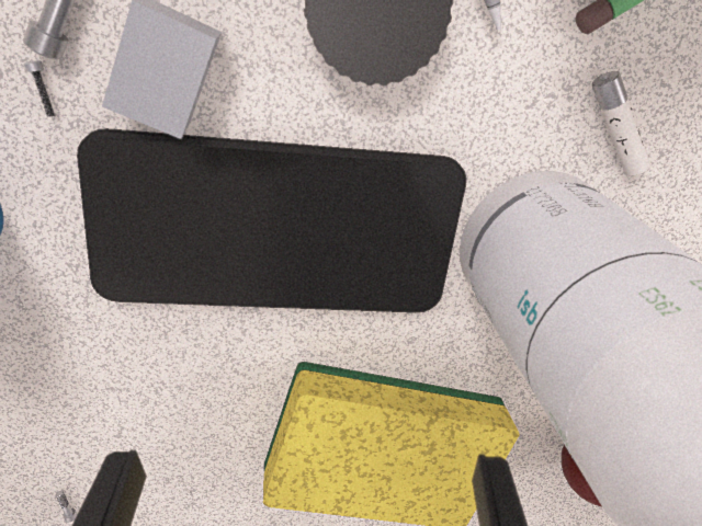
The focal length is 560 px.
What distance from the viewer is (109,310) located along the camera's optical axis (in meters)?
0.249

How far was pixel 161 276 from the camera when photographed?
0.235m

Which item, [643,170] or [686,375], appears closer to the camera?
[686,375]

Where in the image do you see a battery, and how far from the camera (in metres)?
[621,123], 0.225 metres

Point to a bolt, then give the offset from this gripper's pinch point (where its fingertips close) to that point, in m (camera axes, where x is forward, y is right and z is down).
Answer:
[40,84], offset (0.069, -0.100, -0.109)

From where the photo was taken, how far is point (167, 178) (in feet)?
0.708

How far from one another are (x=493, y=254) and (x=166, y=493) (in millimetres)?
218

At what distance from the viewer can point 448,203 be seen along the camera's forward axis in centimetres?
23.4

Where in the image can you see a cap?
[377, 35]

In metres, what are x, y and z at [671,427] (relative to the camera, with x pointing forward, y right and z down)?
(0.130, 0.074, 0.038)

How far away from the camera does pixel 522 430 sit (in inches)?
12.31

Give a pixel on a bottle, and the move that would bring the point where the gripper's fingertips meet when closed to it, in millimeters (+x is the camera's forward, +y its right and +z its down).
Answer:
[599,336], offset (25, 78, -26)

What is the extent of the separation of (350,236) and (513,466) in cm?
18.3

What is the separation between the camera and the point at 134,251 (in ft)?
0.749

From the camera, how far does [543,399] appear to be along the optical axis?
177 mm

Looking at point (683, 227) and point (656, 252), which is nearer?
point (656, 252)

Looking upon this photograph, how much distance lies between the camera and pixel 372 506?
287 millimetres

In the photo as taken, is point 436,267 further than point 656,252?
Yes

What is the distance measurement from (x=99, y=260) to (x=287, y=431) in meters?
0.111

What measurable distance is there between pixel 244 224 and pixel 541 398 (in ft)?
0.423

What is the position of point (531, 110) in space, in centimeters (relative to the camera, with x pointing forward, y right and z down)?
(22.8, 7.3, -6.2)

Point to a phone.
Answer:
[265,223]

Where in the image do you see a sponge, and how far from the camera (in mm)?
[382,447], 269 mm
